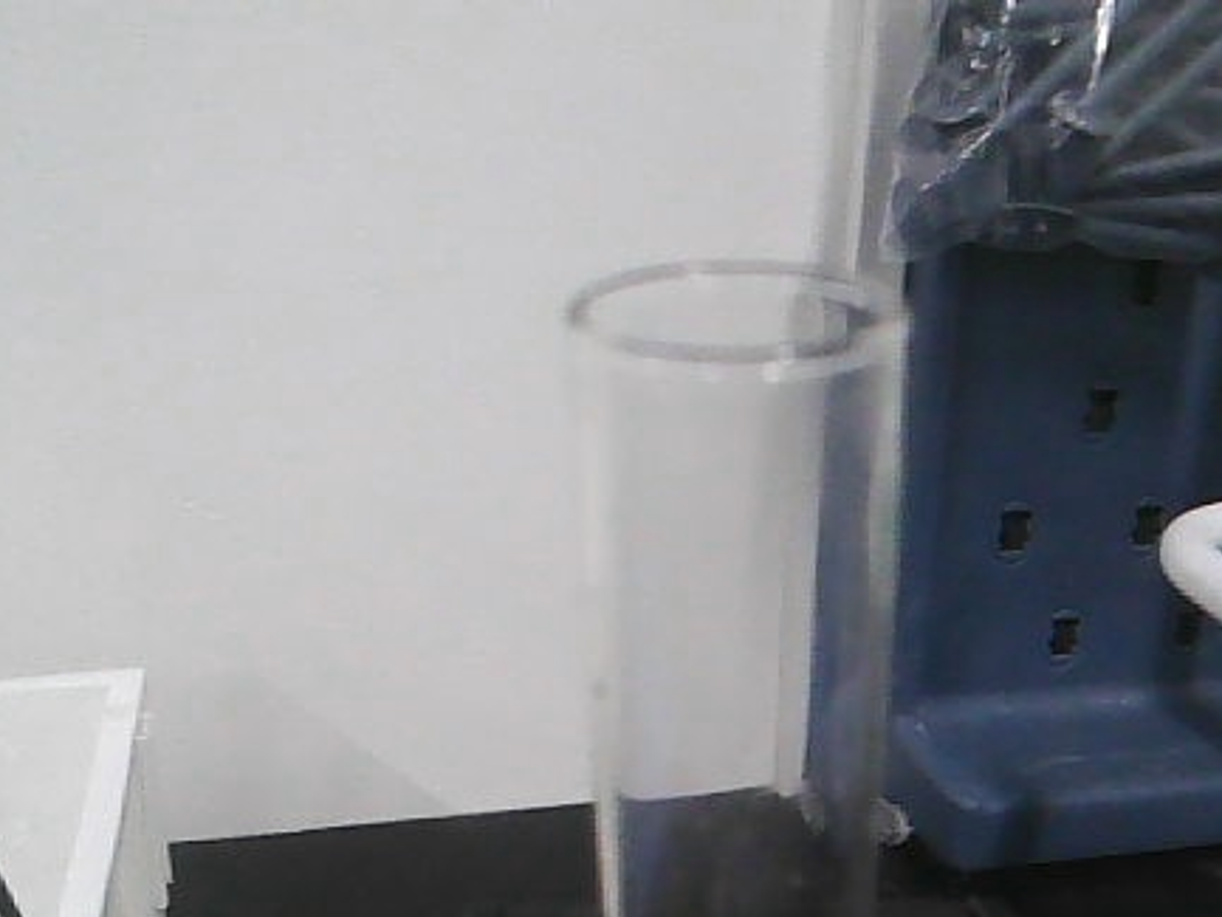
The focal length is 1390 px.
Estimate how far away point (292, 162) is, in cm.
53.4
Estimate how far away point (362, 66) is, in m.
0.53
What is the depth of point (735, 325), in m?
0.08
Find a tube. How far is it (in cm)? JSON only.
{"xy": [737, 382], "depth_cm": 8.1}
